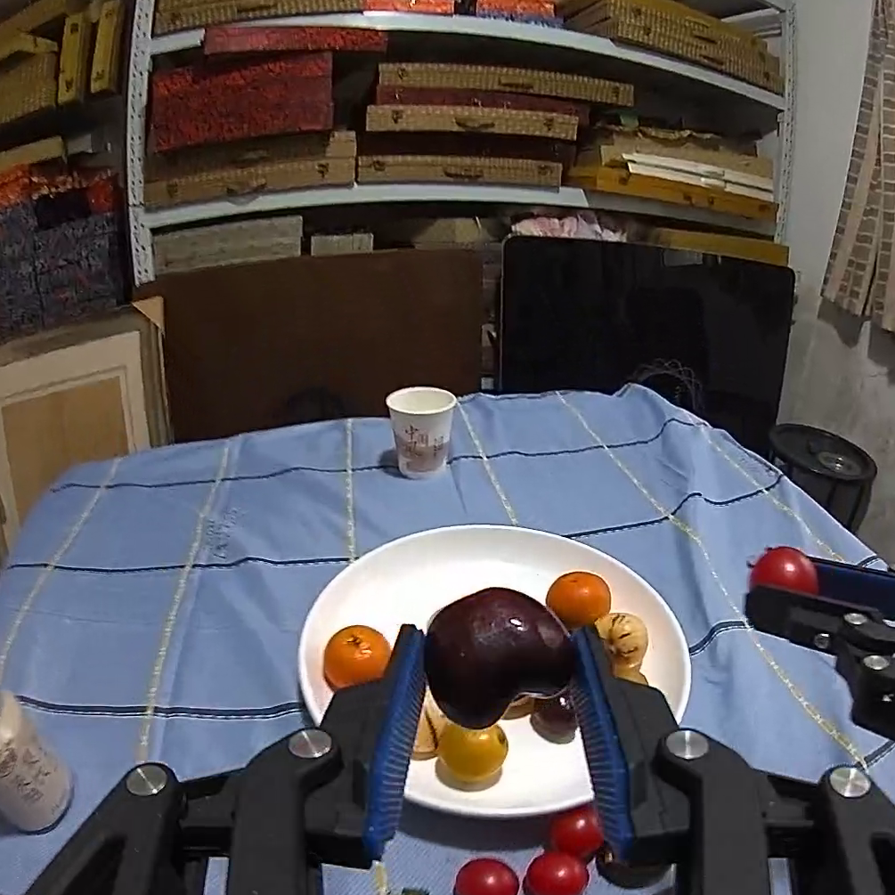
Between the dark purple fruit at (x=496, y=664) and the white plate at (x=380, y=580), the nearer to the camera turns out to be the dark purple fruit.
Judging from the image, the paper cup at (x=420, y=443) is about 9.4 centimetres long.
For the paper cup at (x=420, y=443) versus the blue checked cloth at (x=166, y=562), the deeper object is the paper cup.
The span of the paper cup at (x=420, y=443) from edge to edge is 6.3 centimetres.
